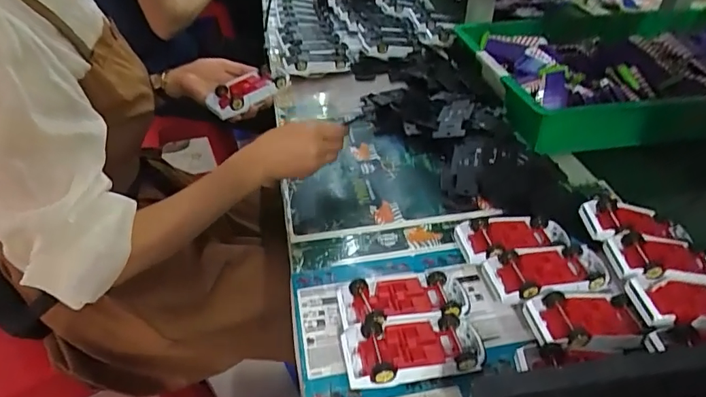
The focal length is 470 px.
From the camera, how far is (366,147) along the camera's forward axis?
0.742 m

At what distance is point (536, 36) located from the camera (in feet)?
2.943

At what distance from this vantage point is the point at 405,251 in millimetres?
567

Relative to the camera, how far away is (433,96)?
2.655ft

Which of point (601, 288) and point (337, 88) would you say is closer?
point (601, 288)

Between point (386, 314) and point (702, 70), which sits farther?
point (702, 70)

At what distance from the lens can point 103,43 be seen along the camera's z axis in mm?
565

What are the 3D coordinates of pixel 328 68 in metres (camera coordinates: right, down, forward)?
(-0.049, -0.256, 0.930)

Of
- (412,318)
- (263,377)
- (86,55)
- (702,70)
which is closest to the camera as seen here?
(412,318)

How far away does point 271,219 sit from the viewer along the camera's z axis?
957 millimetres

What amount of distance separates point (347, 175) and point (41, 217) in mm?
380

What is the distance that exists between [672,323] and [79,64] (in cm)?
63.4

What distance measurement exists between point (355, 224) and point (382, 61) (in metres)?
0.477

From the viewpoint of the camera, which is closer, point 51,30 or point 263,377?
point 51,30

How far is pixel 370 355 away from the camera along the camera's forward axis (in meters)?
0.430

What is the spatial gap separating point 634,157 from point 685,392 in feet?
1.482

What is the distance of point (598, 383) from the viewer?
0.340 metres

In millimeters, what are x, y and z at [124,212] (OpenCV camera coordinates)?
(-244, 15, 506)

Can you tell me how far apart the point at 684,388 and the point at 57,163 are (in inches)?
22.47

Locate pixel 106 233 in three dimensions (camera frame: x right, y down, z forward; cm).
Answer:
(-25.8, 3.7, 49.5)

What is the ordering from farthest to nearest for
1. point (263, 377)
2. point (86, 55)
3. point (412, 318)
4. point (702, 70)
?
point (263, 377), point (702, 70), point (86, 55), point (412, 318)

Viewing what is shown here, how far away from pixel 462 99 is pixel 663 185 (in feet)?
1.154

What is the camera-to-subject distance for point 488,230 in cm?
55.2
